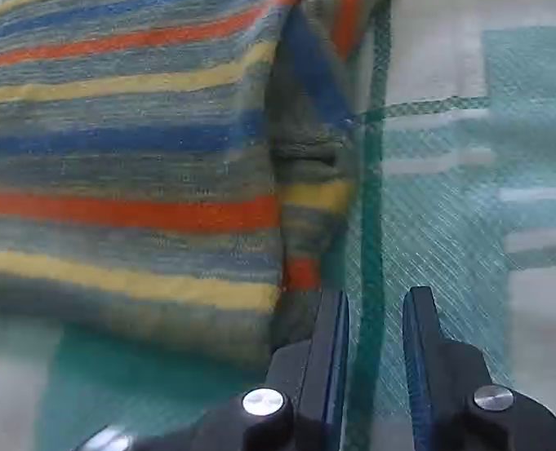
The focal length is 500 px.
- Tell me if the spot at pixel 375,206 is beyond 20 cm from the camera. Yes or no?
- no
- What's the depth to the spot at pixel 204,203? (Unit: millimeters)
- approx. 155 mm
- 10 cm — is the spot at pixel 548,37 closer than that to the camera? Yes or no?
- no
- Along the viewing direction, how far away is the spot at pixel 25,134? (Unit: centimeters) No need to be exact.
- approx. 19 cm
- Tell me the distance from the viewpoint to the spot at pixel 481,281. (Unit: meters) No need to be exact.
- approx. 0.12 m
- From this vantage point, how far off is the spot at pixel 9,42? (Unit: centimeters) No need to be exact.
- approx. 23 cm
